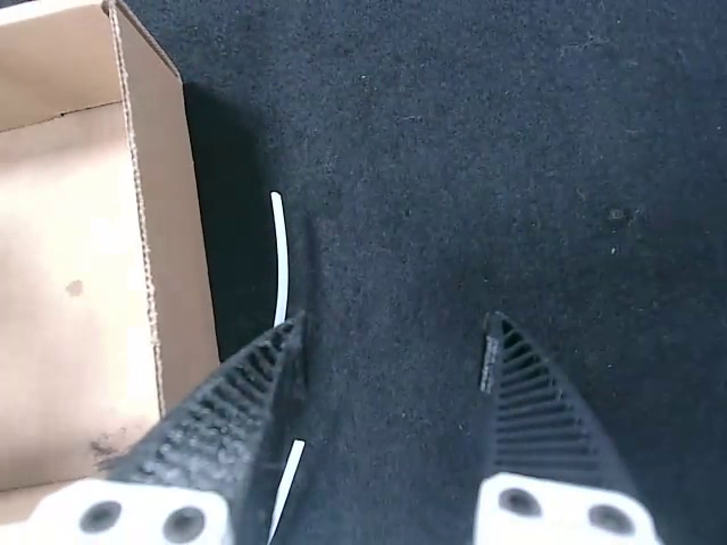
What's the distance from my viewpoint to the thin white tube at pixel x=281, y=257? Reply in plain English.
From the lens, the thin white tube at pixel x=281, y=257 is about 18.4 cm away.
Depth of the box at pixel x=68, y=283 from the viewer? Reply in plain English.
Judging by eye, the box at pixel x=68, y=283 is 18.9 cm from the camera.
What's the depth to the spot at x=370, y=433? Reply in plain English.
From where the picture was taken, the spot at x=370, y=433 is about 17.2 cm away.
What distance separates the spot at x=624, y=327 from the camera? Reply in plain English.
Measured from the camera, the spot at x=624, y=327 is 16.8 cm away.
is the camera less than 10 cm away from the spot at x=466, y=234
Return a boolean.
false
